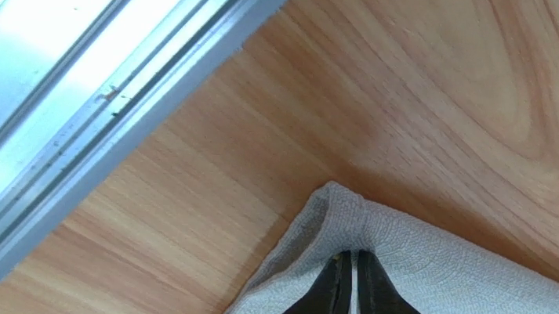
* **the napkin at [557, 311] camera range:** 6.6 inches
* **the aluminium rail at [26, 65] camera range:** 4.8 inches
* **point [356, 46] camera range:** 4.7 inches
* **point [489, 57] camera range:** 4.7 inches
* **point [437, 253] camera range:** 5.9 inches
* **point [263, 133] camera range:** 5.2 inches
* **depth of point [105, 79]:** 4.9 inches
